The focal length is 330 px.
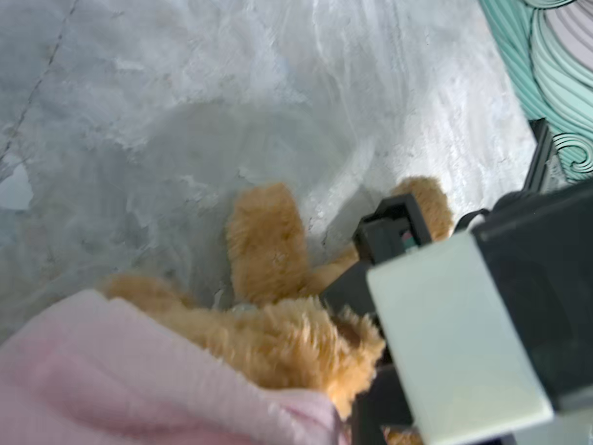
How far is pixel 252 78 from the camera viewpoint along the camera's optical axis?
24.6cm

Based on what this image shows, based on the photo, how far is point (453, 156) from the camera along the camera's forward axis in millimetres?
387

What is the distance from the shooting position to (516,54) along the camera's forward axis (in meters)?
0.53

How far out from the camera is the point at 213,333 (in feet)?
0.34

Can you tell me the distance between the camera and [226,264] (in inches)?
8.86

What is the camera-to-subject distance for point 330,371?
10.4cm

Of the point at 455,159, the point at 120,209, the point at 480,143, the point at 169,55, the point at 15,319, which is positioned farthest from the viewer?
the point at 480,143

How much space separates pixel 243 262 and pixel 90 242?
0.258 feet

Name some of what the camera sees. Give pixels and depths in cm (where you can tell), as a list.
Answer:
- bear (280,338): 10.2 cm
- pink garment (103,399)

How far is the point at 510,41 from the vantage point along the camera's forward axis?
52.7cm

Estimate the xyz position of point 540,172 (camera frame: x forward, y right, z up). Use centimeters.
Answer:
(54.0, 44.2, 8.4)

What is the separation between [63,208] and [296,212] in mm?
119

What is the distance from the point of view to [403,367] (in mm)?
54

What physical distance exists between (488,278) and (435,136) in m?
0.36

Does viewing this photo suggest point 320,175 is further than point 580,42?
No

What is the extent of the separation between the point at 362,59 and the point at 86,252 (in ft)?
0.87

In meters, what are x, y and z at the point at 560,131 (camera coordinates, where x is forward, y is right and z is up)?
(0.571, 0.508, 0.163)

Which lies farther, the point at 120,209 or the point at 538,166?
the point at 538,166
